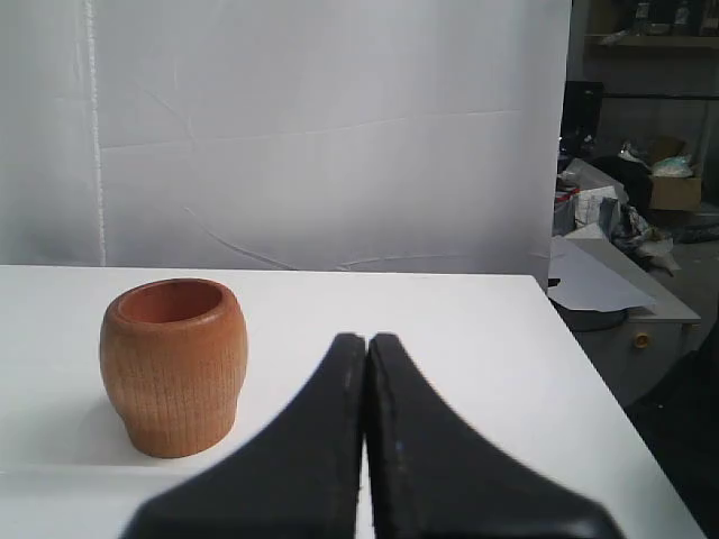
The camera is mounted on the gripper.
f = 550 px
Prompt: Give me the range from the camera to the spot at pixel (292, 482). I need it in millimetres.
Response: 61 millimetres.

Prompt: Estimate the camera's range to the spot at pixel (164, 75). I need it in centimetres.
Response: 73.4 centimetres.

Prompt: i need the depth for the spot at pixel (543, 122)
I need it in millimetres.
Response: 737 millimetres.

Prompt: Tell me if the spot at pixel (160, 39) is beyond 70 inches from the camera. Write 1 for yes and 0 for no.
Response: 0

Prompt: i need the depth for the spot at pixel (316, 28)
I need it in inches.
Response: 28.2 inches.

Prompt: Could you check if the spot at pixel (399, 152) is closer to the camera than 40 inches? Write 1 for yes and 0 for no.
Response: 1

